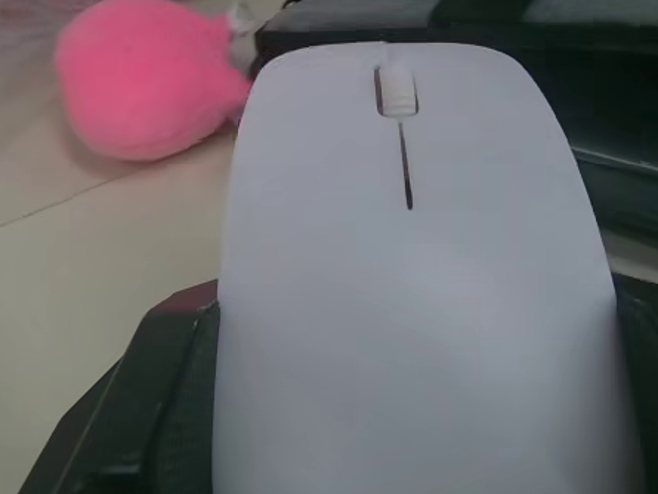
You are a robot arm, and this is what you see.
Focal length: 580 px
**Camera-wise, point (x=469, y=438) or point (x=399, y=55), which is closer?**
Point (x=469, y=438)

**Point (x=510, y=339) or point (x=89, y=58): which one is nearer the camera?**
Point (x=510, y=339)

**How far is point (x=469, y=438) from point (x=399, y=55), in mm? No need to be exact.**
72mm

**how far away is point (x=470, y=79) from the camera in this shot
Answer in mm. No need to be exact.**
105mm

